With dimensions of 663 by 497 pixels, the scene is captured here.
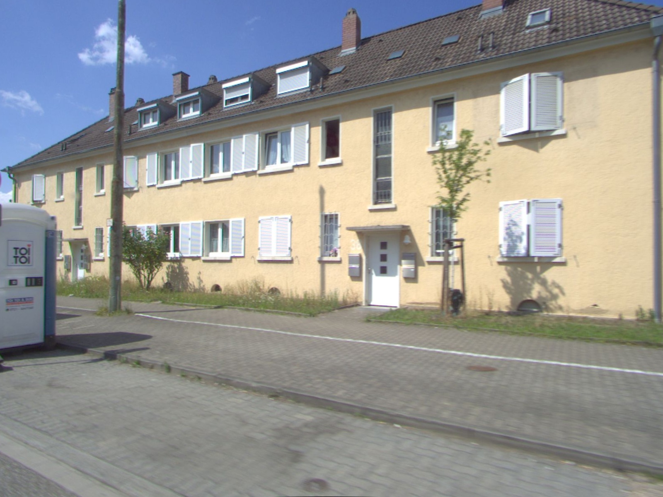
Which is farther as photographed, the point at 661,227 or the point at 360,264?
the point at 360,264

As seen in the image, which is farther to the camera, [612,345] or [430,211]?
[430,211]

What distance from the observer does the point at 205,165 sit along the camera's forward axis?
15618 millimetres

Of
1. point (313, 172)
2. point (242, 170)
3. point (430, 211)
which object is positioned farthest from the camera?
point (242, 170)

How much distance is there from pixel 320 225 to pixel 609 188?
7598 mm

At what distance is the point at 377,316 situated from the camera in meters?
9.42

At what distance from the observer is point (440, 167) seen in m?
11.2

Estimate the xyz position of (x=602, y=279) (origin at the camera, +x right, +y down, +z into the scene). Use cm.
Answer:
(610, 68, 928)

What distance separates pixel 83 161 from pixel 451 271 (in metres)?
18.3

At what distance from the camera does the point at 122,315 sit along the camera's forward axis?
9.73 metres

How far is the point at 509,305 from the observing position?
33.5 ft

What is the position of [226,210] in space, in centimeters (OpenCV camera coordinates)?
(-388, -136, 1499)

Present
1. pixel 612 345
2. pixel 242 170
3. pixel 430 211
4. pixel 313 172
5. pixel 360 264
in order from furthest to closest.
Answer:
pixel 242 170, pixel 313 172, pixel 360 264, pixel 430 211, pixel 612 345

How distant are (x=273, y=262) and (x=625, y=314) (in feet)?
32.1

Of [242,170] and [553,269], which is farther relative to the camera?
[242,170]

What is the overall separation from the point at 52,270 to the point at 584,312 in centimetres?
1083

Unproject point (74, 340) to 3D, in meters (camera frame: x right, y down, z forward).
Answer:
(-4.40, 1.52, 6.85)

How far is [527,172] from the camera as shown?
1012 cm

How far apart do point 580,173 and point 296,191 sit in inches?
313

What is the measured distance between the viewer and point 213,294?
44.7ft

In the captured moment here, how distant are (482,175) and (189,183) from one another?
11.0 metres

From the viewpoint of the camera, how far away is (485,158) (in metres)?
10.6

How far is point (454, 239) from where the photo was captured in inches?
363
